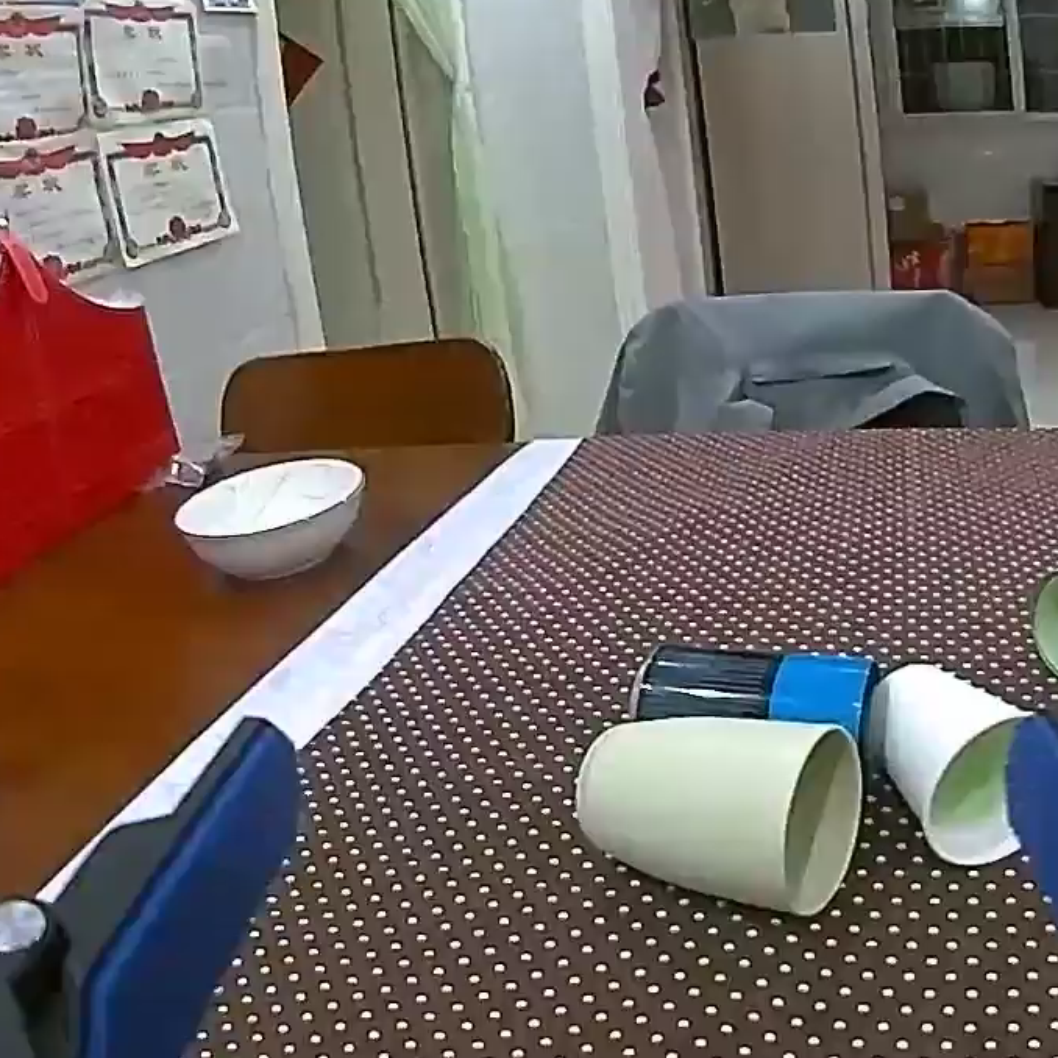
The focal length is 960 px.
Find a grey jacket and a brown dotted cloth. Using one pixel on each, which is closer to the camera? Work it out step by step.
Grey jacket: pixel (812, 364), depth ≈ 115.1 cm
Brown dotted cloth: pixel (643, 1057), depth ≈ 30.2 cm
Comparison: 30.2 < 115.1
Answer: brown dotted cloth
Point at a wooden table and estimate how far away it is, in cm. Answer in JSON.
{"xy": [78, 654], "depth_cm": 64.2}
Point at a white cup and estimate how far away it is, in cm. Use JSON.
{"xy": [954, 781], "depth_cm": 37.9}
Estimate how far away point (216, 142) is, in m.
1.430
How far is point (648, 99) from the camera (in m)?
2.854
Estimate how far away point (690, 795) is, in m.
0.356
